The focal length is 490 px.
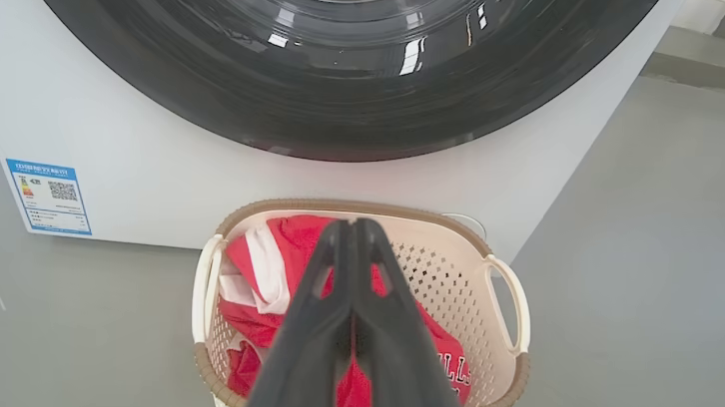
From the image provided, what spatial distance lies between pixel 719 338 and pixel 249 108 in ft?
2.541

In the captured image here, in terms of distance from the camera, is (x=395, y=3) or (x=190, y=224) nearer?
(x=395, y=3)

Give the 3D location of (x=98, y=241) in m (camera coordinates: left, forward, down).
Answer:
(0.344, 0.626, 0.051)

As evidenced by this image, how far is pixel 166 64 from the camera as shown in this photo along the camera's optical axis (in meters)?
0.389

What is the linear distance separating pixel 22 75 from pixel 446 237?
46.5cm

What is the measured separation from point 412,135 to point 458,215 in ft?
0.608

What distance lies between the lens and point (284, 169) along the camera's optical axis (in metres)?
0.524

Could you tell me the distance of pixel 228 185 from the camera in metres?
0.539

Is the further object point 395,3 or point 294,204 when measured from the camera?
point 294,204

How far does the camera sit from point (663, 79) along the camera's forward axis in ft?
4.679

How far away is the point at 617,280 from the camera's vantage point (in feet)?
2.562

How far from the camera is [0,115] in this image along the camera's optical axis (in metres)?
0.461

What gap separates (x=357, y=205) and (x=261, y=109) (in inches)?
6.85

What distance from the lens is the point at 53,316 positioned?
547 millimetres

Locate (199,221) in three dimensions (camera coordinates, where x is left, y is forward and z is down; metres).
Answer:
(0.194, 0.579, 0.023)

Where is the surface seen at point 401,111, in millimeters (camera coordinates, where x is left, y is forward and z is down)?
(-36, 427, -81)

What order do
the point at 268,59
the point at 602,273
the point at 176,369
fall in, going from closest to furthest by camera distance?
the point at 268,59 → the point at 176,369 → the point at 602,273

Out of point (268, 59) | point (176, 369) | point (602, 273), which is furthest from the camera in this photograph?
point (602, 273)

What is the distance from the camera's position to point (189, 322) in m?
0.575

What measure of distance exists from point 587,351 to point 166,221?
1.899 feet

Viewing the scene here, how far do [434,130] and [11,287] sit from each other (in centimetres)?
52.2

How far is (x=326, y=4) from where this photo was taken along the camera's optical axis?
422 millimetres
